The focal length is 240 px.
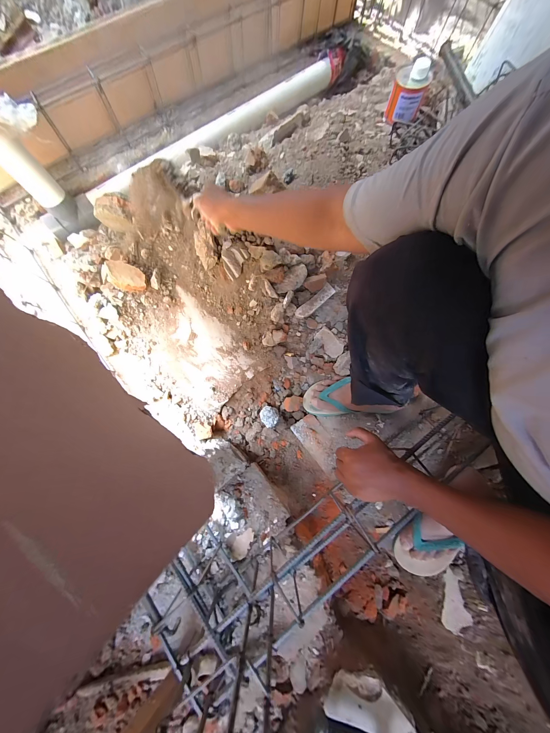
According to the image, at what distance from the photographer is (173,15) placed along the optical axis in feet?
2.62

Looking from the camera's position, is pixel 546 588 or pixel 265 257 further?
pixel 265 257

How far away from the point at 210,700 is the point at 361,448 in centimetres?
48.1

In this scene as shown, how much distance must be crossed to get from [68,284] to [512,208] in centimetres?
103.8

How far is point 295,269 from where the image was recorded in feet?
2.20

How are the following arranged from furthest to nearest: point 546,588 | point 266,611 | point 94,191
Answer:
point 94,191, point 266,611, point 546,588

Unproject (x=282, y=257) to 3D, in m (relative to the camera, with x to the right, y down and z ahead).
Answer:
(0.021, -0.288, 0.638)

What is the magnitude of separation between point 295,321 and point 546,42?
3.265 feet

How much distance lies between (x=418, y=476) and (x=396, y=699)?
1.769 ft

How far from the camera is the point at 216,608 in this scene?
571 mm

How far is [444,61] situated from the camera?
2.427 ft

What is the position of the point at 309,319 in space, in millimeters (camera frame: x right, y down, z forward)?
(101, -136, 695)

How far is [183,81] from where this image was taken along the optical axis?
96.4 cm

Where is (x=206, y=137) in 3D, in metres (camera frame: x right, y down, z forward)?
(-0.284, -0.952, 1.000)

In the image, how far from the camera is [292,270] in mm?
673

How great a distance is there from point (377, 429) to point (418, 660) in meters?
0.59

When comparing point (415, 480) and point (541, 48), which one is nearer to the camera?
point (415, 480)

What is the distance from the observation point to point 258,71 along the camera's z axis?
40.37 inches

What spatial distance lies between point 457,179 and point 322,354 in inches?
20.87

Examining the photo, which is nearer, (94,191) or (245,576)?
(245,576)

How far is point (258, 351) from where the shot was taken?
28.21 inches

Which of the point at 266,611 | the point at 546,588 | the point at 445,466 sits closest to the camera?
the point at 546,588

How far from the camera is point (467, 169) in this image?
19.0cm
